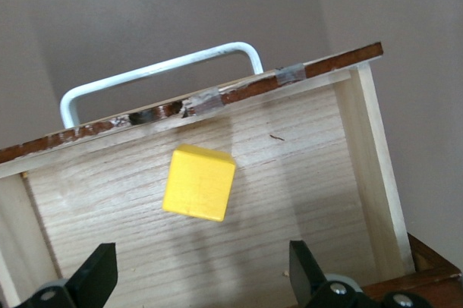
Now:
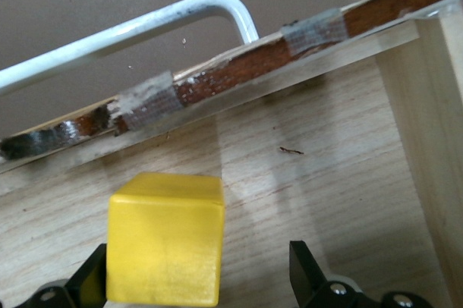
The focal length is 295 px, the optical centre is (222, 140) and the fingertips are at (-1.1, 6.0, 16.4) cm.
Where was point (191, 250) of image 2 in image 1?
[214, 187]
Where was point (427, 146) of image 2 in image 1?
[357, 141]
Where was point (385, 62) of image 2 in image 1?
[337, 88]
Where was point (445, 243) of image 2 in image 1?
[366, 202]
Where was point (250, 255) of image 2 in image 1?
[246, 202]
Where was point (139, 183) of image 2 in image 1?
[186, 147]
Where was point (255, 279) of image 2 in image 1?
[248, 219]
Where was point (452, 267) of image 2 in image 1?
[370, 218]
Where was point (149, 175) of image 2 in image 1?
[188, 146]
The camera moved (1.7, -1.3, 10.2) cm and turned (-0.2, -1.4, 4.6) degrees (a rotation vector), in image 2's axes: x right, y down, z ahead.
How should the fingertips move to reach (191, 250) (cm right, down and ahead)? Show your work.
Match in image 1: (214, 187)
Lens distortion: small
Without the rotation = (214, 187) rotated by (0.2, 1.4, -4.6) degrees = (225, 186)
Shift in y = 186 - 250 = -64 px
Pixels from centre = 186 - 140 = 46 px
Depth = (focal length * move down - pixels from centre * move ahead) / shift = (295 * (-1.3) - 46 * 10.2) / (-64) = (-383.5 - 469.2) / (-64) = -852.7 / (-64) = 13.3 cm
Right of the camera = (x - centre x) * depth / focal length = (191 - 222) * 13.3 / 295 = -1.4 cm
Down from the camera = (y - centre y) * depth / focal length = (250 - 140) * 13.3 / 295 = 5.0 cm
From the fingertips = (right, down, depth) - fingertips = (-1.4, 5.0, 13.3) - (-1.1, 6.0, 16.4) = (-0.3, -1.0, -3.1) cm
Between the fingers? maybe
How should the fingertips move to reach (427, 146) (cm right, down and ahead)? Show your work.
Match in image 1: (357, 141)
Lens distortion: small
Without the rotation = (357, 141) rotated by (0.2, 1.4, -4.6) degrees = (365, 129)
Shift in x = 365 - 427 = -62 px
Pixels from centre = 365 - 222 = 143 px
Depth = (focal length * move right - pixels from centre * move ahead) / shift = (295 * 1.7 - 143 * 10.2) / (-62) = (501.5 - 1458.6) / (-62) = -957.1 / (-62) = 15.4 cm
Right of the camera ~ 10.8 cm
Down from the camera ~ 0.4 cm
From the fingertips = (right, down, depth) - fingertips = (10.8, 0.4, 15.4) - (-1.1, 6.0, 16.4) = (11.9, -5.6, -1.0) cm
Between the fingers? no
